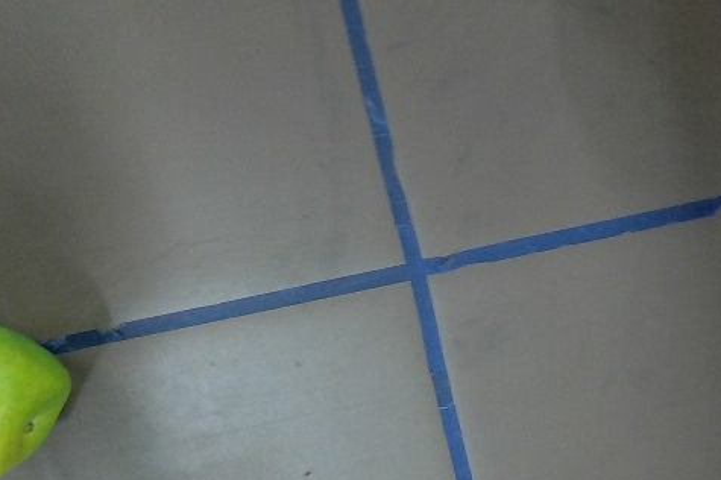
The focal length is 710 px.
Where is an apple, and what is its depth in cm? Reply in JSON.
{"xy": [23, 385], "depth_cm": 36.9}
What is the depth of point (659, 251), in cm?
40.0
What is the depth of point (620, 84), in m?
0.379
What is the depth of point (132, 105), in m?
0.383
